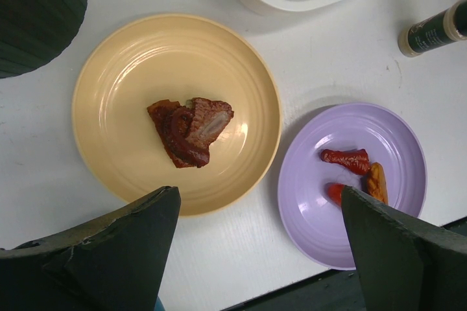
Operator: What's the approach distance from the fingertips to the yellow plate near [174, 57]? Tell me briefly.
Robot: 18.2 cm along the approach axis.
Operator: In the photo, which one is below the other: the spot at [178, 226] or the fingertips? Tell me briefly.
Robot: In the photo, the spot at [178, 226] is below the fingertips.
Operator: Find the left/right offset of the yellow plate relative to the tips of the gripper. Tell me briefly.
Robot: Maybe 8.9 cm to the left.
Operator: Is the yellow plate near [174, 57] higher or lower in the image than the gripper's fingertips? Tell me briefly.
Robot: The yellow plate near [174, 57] is higher in the image.
